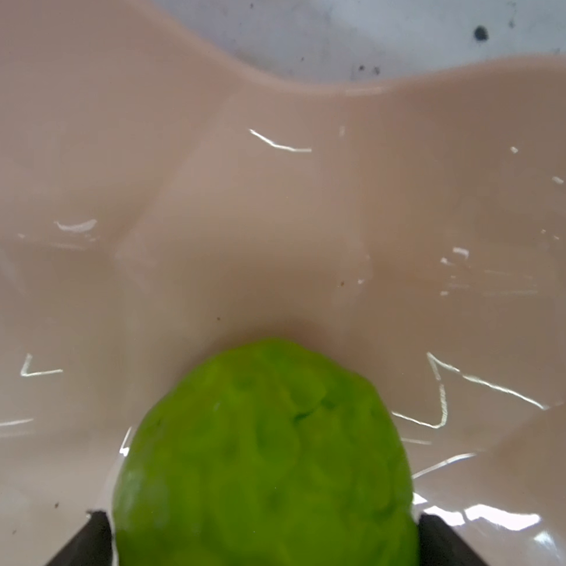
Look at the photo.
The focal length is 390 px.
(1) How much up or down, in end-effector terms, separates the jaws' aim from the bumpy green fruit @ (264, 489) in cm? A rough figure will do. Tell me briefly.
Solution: Nudge it 3 cm up.
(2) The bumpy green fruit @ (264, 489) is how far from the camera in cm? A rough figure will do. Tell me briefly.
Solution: The camera is 7 cm from the bumpy green fruit @ (264, 489).
